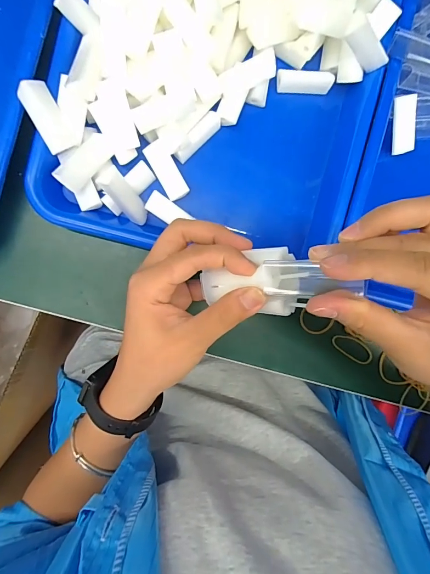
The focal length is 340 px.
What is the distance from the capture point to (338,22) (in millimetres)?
257

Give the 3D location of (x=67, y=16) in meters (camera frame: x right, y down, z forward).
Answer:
(-0.104, -0.190, 0.239)

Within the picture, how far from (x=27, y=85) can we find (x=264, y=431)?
1.051 feet

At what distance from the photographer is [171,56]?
0.244m

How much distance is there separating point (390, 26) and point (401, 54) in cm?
2.5

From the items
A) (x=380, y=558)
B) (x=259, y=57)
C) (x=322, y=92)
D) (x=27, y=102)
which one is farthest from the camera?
(x=322, y=92)

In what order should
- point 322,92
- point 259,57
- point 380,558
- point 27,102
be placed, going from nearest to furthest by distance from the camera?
1. point 380,558
2. point 27,102
3. point 259,57
4. point 322,92

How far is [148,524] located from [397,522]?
0.156 metres

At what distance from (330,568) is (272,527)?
3.7 centimetres

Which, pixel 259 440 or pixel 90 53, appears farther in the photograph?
pixel 259 440

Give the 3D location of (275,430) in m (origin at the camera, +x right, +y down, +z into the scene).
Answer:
(0.052, 0.124, 0.296)

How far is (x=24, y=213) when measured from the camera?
28.1cm

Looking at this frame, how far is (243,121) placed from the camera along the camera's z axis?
29.3 centimetres

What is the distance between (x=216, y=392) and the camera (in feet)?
1.245

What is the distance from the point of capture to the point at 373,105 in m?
0.285

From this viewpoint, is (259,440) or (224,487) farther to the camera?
(259,440)

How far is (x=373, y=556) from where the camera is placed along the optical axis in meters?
0.202

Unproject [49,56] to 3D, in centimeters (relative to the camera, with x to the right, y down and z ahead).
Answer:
(-11.9, -16.5, 24.5)

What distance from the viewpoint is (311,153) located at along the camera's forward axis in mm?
306

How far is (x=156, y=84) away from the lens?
251 millimetres

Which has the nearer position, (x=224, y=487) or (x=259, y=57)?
(x=224, y=487)

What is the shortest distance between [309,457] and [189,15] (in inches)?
13.28

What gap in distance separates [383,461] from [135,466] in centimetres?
19.0
